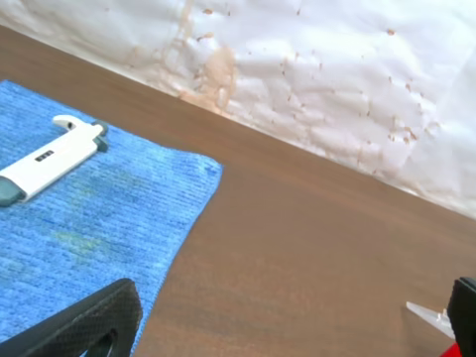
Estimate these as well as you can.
Does the pipette at [41, 170] sit on the left-hand side of the gripper in this picture? Answer yes or no. Yes.
Approach-axis distance from fingertips to the cloth at [94, 238], please. Use cm. Tell me briefly. About 14.7 cm.
Should the jaws be shifted right to match up with the cloth at [94, 238]? Answer yes or no. No.
How far in front of the tool tip does the pipette at [41, 170] sit along the tool axis, ignoring sideways offset, in cm? Tell me briefly. 18.1 cm from the fingertips.
